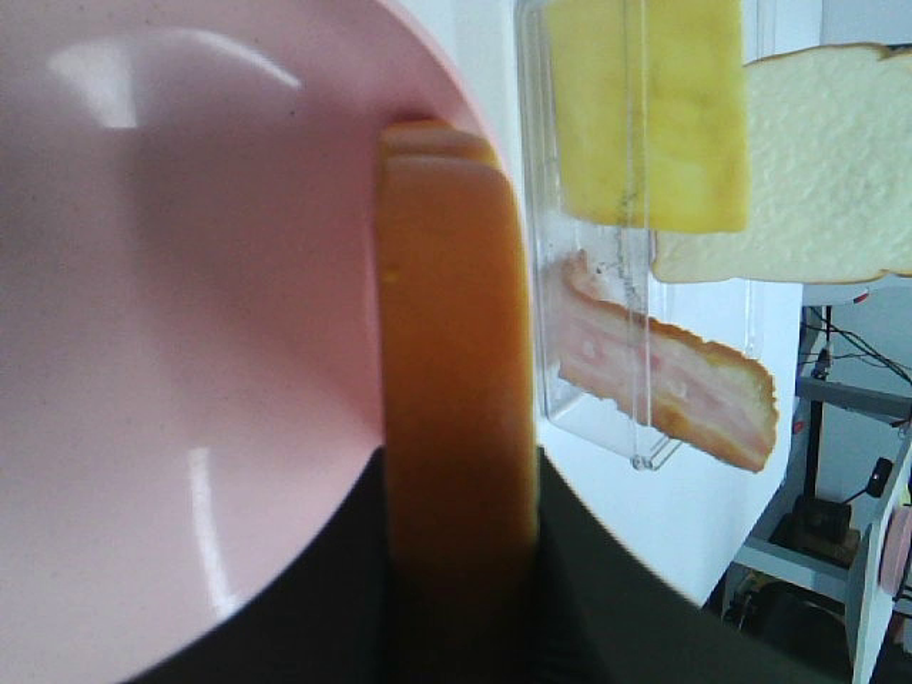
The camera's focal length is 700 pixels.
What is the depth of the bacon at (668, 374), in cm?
25.8
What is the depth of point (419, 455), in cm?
8.1
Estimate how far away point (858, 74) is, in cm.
28.6
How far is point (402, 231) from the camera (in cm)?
8.3
